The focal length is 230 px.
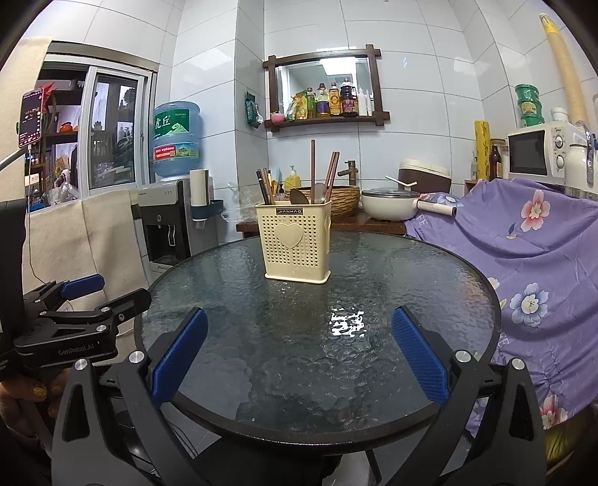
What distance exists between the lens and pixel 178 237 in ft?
3.208

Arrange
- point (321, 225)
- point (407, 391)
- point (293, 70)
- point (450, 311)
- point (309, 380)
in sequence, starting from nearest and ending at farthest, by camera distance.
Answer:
1. point (407, 391)
2. point (309, 380)
3. point (450, 311)
4. point (321, 225)
5. point (293, 70)

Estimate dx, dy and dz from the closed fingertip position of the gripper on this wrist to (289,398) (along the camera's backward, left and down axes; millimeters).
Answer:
(-68, 11, 124)

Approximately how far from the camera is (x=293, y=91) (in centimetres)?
127.6

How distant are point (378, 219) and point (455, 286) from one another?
639mm

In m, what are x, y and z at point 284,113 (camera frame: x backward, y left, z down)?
(-1.317, 0.092, -0.827)

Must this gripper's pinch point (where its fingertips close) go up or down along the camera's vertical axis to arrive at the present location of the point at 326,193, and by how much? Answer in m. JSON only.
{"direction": "up", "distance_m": 0.132}

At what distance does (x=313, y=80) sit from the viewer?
1.221 m

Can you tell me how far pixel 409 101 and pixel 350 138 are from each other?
1.512ft

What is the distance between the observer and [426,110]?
108.2 centimetres

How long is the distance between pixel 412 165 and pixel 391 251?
2.222 feet

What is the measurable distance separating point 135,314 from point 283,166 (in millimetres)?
1406

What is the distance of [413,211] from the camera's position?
0.905 meters

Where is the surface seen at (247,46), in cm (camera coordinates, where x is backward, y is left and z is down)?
(-101.0, 31.6, -119.7)

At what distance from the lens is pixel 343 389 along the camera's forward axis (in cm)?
20.3

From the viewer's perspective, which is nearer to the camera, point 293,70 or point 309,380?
point 309,380

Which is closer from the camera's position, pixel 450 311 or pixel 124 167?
pixel 450 311

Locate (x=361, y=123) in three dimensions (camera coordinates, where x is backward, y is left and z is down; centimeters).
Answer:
(-122.9, -37.7, -71.3)

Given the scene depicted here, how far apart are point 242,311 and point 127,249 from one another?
97.3cm

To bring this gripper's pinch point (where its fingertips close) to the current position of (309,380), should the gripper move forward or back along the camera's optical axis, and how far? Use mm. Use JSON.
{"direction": "forward", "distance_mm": 92}

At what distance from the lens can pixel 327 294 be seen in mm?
411

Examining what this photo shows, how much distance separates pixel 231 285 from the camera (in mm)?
465

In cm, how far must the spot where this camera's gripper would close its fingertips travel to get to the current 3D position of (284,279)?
34.7

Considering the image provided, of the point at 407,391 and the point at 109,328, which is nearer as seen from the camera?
the point at 109,328

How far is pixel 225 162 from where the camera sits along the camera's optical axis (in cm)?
110.0

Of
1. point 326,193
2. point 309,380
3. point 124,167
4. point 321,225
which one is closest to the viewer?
point 309,380

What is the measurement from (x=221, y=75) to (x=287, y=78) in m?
0.494
